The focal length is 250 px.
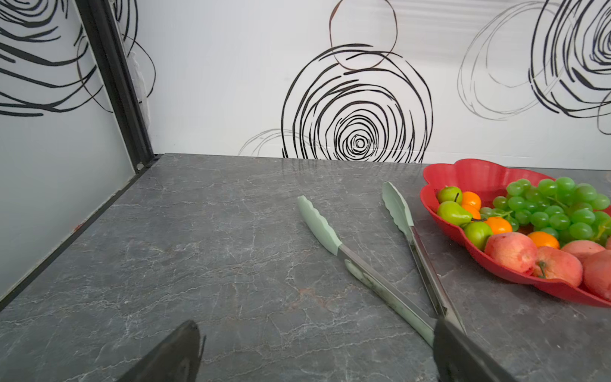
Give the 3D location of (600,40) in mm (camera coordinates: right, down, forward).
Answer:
(543, -259, 431)

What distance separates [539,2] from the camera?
1.338 ft

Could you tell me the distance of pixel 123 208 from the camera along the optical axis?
350mm

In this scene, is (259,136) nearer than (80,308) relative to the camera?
No

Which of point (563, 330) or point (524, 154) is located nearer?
point (563, 330)

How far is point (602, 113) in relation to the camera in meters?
0.492

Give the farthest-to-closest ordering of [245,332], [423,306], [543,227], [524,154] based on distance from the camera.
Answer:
[524,154] → [543,227] → [423,306] → [245,332]

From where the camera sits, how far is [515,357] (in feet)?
0.678

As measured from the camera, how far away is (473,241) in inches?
10.43

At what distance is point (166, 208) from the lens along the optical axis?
0.354m

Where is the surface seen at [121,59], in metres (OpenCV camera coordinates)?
(-0.304, -0.204, 0.430)

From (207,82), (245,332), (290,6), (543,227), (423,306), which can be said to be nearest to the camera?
(245,332)

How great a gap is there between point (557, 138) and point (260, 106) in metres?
0.639

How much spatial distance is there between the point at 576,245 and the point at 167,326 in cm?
41.6

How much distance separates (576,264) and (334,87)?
412 millimetres

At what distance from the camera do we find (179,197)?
376 mm

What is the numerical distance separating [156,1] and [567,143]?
85.1 cm

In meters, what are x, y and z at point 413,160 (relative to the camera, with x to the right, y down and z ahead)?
(0.243, -0.063, 0.547)

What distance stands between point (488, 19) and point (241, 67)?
448 mm

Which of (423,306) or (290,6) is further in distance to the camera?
(290,6)

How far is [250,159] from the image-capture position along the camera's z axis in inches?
18.91

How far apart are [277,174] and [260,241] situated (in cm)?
15.5

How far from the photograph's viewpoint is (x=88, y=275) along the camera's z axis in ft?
0.868
